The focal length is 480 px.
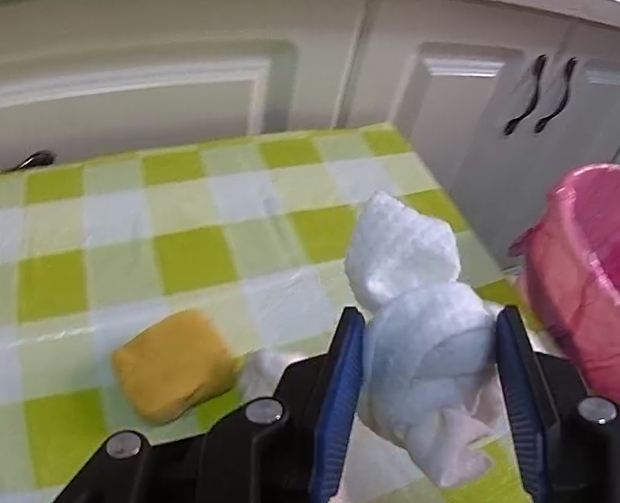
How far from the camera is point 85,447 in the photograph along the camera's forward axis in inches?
9.71

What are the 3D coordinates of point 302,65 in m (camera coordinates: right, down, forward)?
(-0.012, -0.176, 0.438)

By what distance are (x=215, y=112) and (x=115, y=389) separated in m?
0.275

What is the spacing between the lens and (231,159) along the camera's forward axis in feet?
1.416

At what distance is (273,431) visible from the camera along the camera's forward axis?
0.082m

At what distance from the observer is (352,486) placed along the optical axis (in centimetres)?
25.5

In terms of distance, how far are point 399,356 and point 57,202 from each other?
35.4cm

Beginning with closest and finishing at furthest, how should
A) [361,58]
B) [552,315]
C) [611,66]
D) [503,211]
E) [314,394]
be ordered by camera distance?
[314,394]
[552,315]
[361,58]
[611,66]
[503,211]

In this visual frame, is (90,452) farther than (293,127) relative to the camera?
No

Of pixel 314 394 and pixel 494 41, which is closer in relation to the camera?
pixel 314 394

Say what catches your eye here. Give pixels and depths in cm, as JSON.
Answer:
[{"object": "crumpled white tissue wad", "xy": [419, 307], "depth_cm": 11.4}]

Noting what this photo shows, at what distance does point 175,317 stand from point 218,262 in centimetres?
7.9

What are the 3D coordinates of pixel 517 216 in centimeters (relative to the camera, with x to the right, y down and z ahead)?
(36.8, -5.9, 80.1)

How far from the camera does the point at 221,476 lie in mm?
71

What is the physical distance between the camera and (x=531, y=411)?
0.260 feet

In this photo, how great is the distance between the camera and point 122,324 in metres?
0.306

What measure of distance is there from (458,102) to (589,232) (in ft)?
0.730

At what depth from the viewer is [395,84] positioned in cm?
49.2
